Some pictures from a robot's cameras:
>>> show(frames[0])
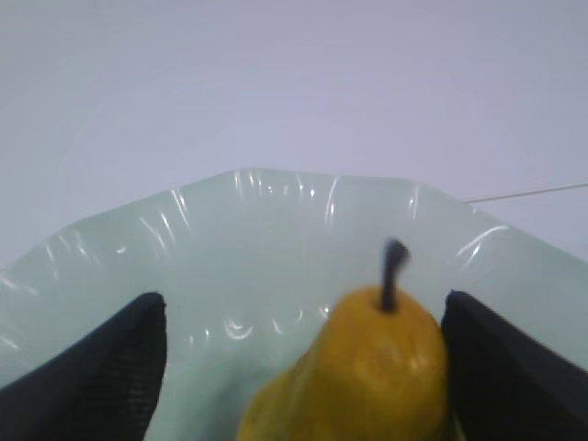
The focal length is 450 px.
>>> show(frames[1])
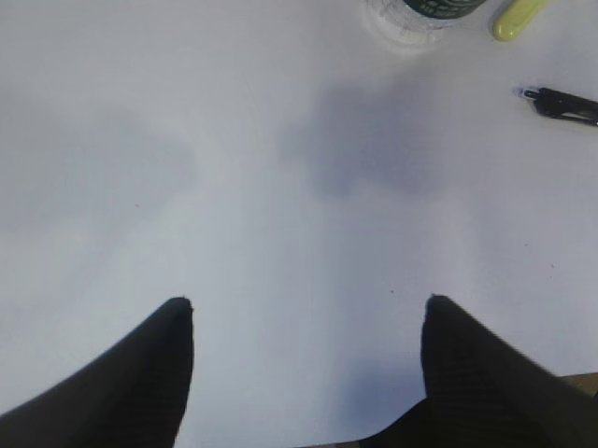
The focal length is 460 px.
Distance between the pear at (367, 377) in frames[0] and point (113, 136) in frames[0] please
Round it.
29 centimeters
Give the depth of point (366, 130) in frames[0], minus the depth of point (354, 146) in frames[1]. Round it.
7 centimeters
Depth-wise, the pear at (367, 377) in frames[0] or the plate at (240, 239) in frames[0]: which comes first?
The pear
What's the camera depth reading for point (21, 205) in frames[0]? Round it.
26 centimeters
